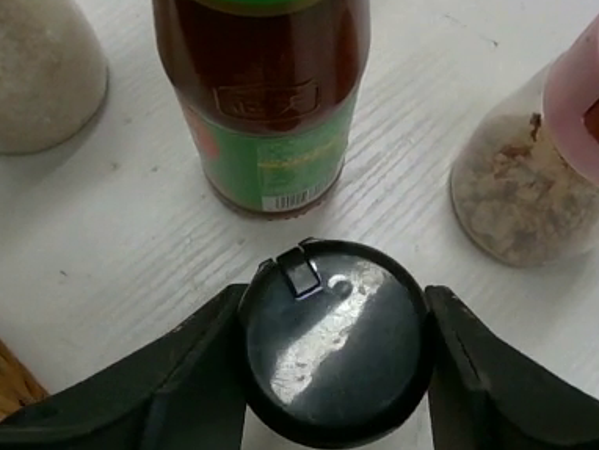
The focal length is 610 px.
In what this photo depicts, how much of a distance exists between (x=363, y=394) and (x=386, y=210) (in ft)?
0.418

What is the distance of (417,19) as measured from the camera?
0.847 ft

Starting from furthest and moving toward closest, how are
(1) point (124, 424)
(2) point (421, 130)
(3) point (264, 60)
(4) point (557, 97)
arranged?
(2) point (421, 130)
(4) point (557, 97)
(3) point (264, 60)
(1) point (124, 424)

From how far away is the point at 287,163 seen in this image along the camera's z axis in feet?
0.571

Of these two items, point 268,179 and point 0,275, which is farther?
point 0,275

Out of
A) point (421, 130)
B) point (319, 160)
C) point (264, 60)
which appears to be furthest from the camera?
point (421, 130)

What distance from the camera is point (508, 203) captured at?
0.665 feet

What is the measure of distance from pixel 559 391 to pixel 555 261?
6.25 inches

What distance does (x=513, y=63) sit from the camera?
0.833ft

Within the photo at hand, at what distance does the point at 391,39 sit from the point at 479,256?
0.098m

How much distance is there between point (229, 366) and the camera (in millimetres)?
121

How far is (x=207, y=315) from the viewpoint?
4.84 inches

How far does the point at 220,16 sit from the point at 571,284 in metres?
0.178

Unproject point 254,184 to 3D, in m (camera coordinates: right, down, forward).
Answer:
(-0.013, -0.013, 0.191)

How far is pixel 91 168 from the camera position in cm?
23.8

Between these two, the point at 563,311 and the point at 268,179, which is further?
the point at 563,311

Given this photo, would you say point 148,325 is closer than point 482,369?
No

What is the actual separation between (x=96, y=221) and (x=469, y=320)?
162 mm

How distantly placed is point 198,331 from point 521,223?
0.134 metres

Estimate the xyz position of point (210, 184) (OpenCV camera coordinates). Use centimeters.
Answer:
(-3.3, -1.5, 23.8)

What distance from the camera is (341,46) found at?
0.131m

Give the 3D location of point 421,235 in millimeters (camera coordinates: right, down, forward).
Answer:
(47, 4, 234)

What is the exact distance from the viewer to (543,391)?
0.259 feet
